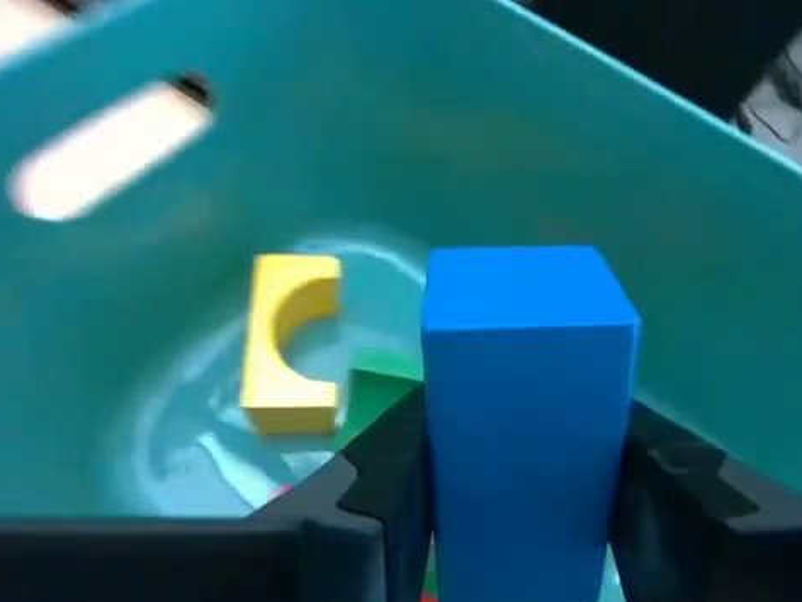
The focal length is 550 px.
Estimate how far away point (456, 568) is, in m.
0.093
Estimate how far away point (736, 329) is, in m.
0.187
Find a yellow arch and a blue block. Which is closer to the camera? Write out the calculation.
Yellow arch: pixel (289, 402), depth ≈ 18.7 cm
Blue block: pixel (530, 317), depth ≈ 7.5 cm
Comparison: 7.5 < 18.7
Closer to the camera: blue block
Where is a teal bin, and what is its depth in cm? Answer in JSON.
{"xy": [429, 126], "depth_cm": 20.3}
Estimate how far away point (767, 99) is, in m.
1.872
